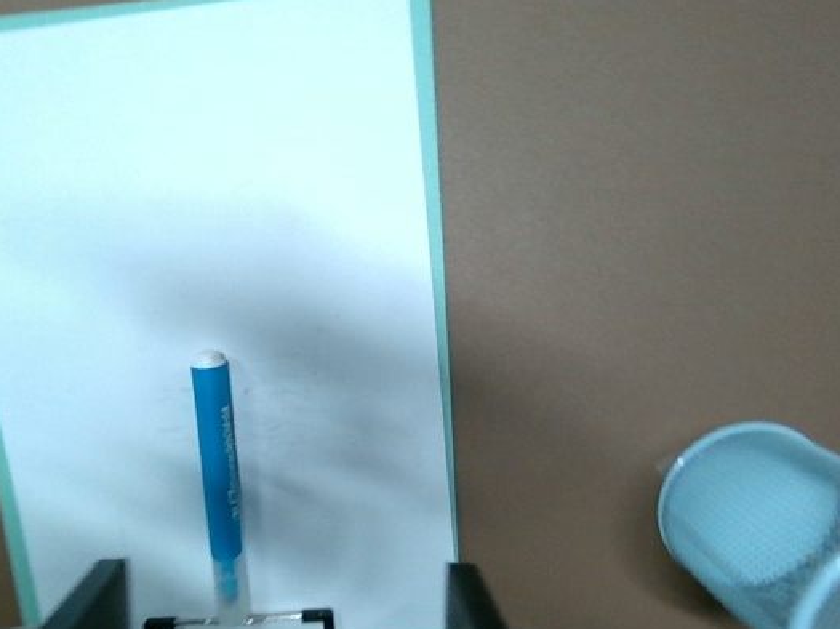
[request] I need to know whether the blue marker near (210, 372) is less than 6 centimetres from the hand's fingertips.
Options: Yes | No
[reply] No
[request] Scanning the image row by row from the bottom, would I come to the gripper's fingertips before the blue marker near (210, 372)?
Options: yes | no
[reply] yes
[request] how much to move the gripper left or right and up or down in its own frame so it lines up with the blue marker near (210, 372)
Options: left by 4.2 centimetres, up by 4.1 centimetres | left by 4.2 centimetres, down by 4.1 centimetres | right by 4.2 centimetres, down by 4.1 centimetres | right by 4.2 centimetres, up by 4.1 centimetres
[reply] left by 4.2 centimetres, up by 4.1 centimetres
